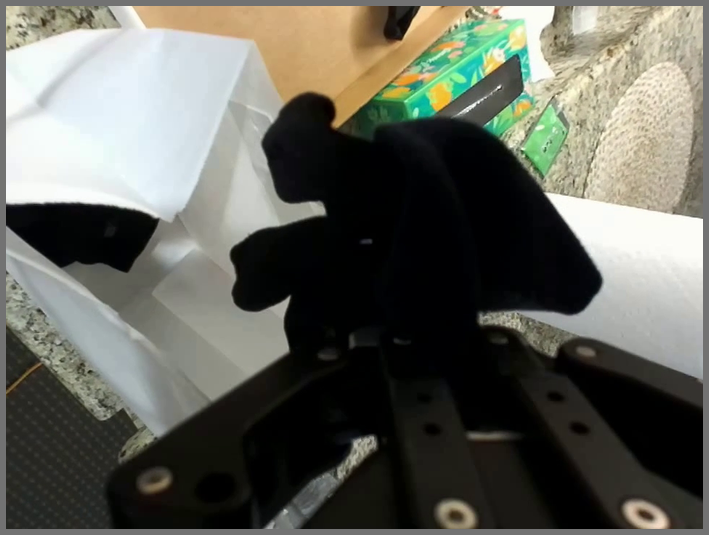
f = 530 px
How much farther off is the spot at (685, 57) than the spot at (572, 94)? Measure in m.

The camera's distance to the spot at (685, 57) is greater than its distance to the spot at (572, 94) by 0.181 meters.

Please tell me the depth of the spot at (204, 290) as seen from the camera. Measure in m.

The distance from the camera to the spot at (204, 290) is 0.454 meters.

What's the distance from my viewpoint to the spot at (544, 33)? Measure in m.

The spot at (544, 33) is at a depth of 0.845 meters.

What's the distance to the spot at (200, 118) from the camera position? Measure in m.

From the look of it, the spot at (200, 118) is 0.196 meters from the camera.

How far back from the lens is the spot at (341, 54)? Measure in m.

The spot at (341, 54) sits 0.607 meters from the camera.

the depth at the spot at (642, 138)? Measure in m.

From the viewpoint of this photo, the spot at (642, 138) is 0.902 meters away.

